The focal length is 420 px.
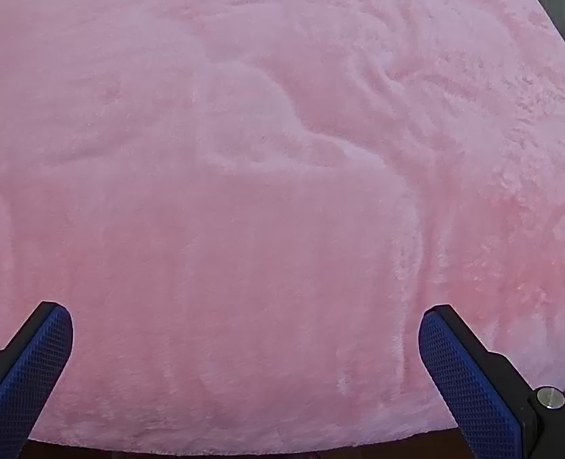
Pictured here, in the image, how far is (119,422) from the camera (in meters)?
0.43

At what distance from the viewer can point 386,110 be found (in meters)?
0.52

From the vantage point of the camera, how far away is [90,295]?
1.482 ft

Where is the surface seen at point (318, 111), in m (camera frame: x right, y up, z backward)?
(0.049, 0.153, -0.528)

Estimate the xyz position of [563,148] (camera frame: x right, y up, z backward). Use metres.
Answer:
(0.411, 0.104, -0.492)

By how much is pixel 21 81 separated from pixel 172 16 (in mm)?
282

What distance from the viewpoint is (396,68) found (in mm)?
548

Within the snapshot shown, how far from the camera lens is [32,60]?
0.57 m

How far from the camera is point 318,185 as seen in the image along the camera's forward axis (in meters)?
0.49

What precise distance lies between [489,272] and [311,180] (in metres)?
0.24

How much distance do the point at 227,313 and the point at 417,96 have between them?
1.236 feet

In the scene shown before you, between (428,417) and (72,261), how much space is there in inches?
18.36

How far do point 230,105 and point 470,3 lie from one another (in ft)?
1.52

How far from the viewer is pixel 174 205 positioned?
0.48 m

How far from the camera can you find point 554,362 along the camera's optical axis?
431 mm

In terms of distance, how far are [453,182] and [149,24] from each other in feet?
1.73

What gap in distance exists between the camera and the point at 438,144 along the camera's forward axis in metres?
0.50

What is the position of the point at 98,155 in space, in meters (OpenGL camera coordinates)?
(-0.246, 0.097, -0.510)
